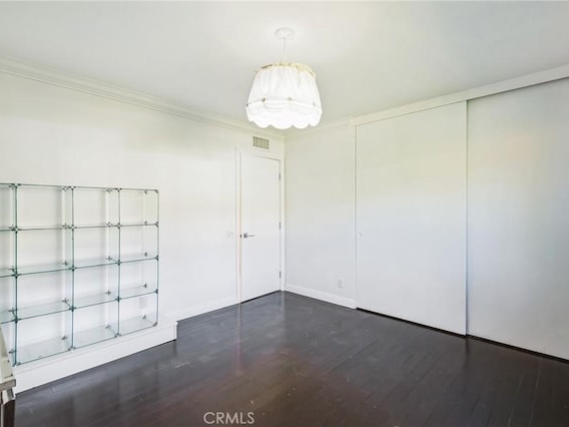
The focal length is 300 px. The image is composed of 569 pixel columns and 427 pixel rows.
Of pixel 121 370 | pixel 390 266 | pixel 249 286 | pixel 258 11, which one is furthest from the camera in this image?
pixel 249 286

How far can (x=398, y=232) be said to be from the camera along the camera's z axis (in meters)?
3.65

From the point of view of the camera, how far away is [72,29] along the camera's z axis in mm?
2152

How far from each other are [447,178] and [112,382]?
12.0 ft

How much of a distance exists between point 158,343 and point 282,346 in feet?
4.04

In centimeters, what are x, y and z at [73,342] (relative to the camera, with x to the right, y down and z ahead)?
(-185, 113, 277)

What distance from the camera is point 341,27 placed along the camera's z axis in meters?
2.02

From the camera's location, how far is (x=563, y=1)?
5.66ft

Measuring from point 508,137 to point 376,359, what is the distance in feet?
8.13

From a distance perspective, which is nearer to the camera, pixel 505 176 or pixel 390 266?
pixel 505 176

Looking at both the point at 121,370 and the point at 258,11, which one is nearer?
the point at 258,11

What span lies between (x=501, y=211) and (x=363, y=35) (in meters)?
2.19

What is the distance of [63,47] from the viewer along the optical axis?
7.84 feet

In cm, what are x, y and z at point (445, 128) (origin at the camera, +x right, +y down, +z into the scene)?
(177, -93, 326)

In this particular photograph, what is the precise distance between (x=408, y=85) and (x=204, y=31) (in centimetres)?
197

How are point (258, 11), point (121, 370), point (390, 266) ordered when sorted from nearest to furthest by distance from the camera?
point (258, 11), point (121, 370), point (390, 266)

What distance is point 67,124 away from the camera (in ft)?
9.49

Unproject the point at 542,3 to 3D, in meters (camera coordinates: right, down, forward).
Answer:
(1.54, -1.25, 1.75)

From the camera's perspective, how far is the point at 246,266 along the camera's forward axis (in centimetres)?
447

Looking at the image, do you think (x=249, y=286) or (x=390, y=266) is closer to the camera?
(x=390, y=266)

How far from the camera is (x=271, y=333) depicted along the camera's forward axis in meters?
3.33

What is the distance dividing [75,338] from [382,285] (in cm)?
328

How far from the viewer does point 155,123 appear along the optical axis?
349 centimetres
